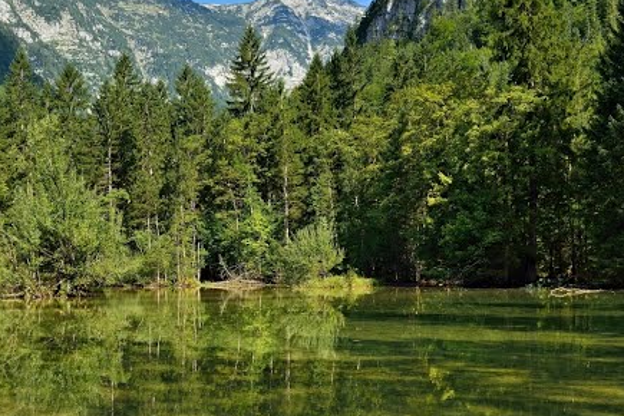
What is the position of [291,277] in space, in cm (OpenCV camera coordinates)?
(-134, 446, 4971)

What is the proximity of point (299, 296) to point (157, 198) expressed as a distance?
79.2 feet

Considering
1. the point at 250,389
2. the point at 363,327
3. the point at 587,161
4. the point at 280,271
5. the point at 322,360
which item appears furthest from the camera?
the point at 280,271

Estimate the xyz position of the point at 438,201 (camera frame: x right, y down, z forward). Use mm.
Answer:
(7187, -276, 46601)

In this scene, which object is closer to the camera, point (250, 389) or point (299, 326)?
point (250, 389)

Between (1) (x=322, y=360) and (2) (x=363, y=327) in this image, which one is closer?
(1) (x=322, y=360)

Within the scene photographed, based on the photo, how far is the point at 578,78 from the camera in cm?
5081

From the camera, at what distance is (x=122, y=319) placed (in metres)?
24.0

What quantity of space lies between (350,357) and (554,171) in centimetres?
3150

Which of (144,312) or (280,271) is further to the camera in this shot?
(280,271)

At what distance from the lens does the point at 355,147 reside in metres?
60.4

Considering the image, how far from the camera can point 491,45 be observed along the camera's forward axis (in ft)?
152

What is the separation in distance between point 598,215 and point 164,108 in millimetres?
46742

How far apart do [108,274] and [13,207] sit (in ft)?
19.6

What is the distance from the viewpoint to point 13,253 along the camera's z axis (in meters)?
35.4

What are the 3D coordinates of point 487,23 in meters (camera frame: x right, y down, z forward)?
(9.80, -10.36, 47.06)

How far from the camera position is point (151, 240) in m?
51.9

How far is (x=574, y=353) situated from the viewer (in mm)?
14003

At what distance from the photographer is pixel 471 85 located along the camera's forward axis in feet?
158

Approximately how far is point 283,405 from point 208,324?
1304 cm

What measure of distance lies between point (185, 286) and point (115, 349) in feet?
119

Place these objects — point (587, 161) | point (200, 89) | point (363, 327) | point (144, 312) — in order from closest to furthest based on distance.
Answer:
1. point (363, 327)
2. point (144, 312)
3. point (587, 161)
4. point (200, 89)

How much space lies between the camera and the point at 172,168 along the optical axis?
61.6 metres
